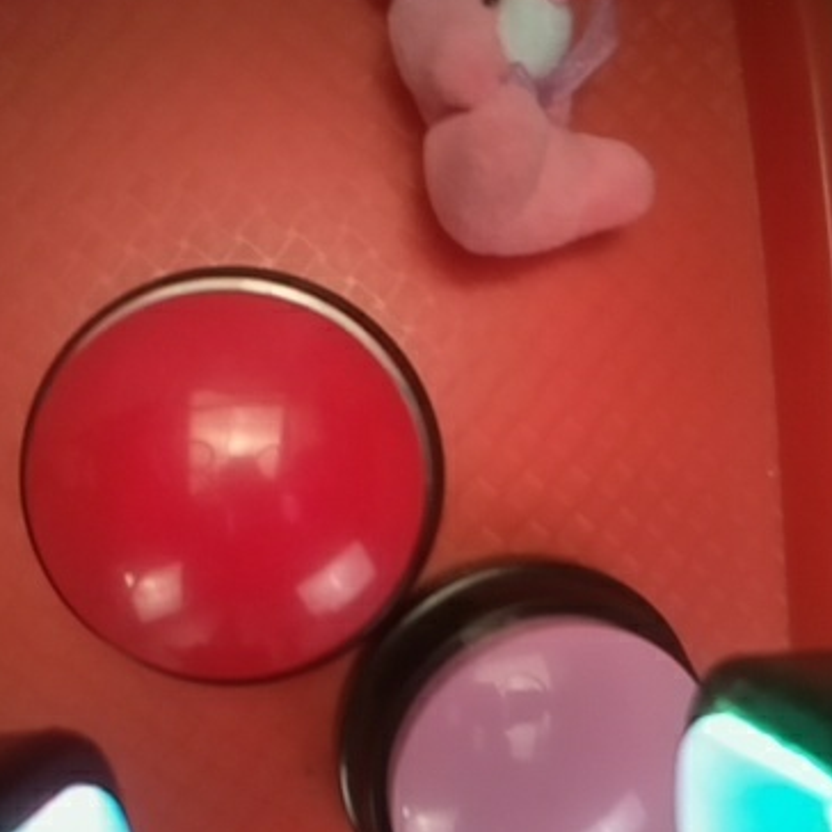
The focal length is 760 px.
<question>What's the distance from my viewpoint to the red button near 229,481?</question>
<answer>Approximately 13.4 cm.</answer>
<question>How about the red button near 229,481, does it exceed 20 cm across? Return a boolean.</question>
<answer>False</answer>
